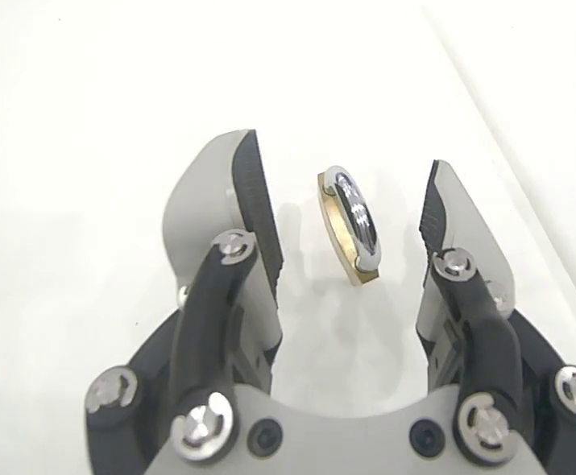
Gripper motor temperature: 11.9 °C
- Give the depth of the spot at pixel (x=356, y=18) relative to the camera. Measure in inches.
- 7.3 in
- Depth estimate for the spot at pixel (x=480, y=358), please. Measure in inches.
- 2.7 in
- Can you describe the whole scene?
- A grey and black robotic gripper reaches in from the bottom of the view, with a finger on either side. Between the fingers is a small object with gold-coloured and shiny silver parts. The surface behind it is plain white.
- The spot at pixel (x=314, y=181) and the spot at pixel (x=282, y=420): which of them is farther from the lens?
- the spot at pixel (x=314, y=181)
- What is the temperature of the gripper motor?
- 11.9 °C
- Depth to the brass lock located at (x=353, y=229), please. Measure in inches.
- 4.5 in
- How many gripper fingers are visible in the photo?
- There are two gripper fingers.
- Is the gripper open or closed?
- The gripper is open.
